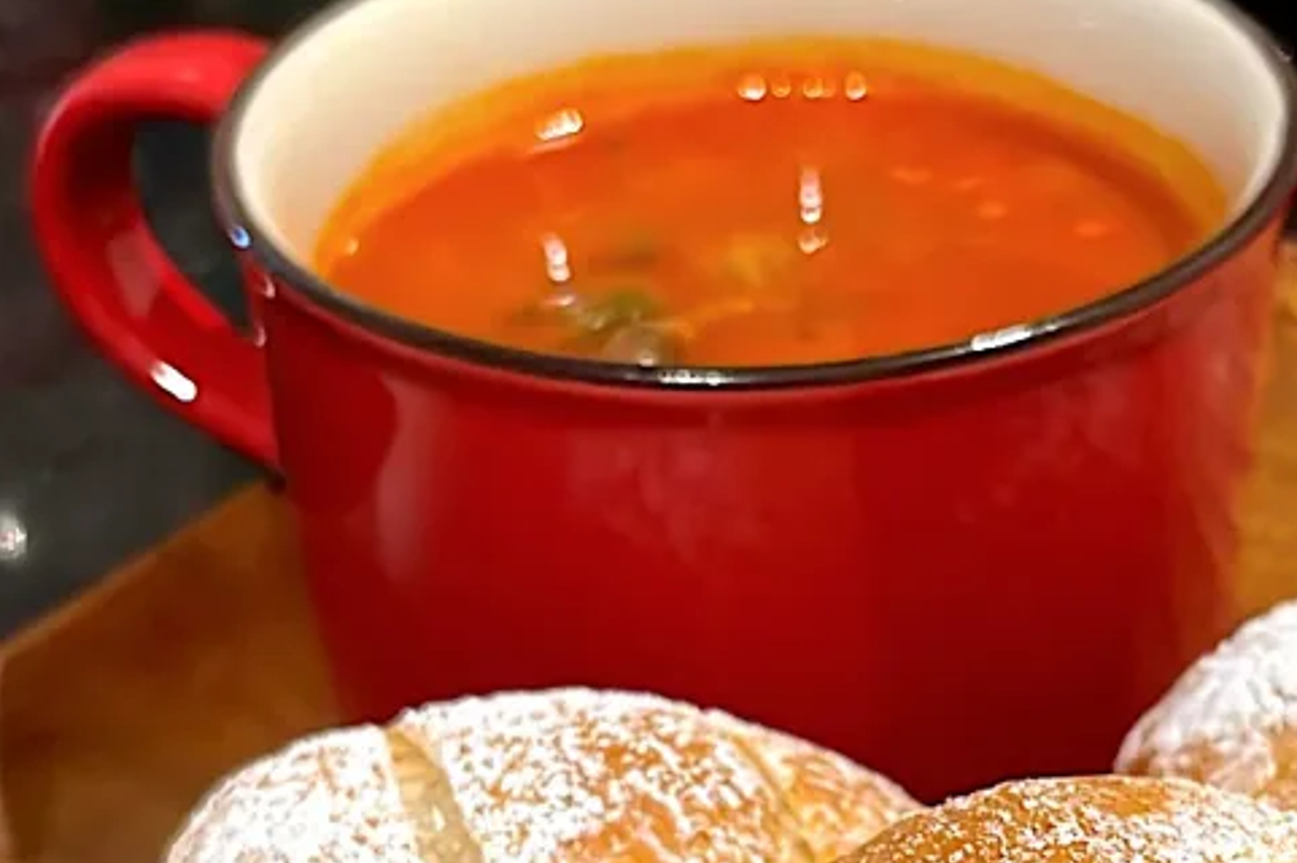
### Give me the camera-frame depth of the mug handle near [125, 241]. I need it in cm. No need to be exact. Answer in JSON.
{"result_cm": 38}

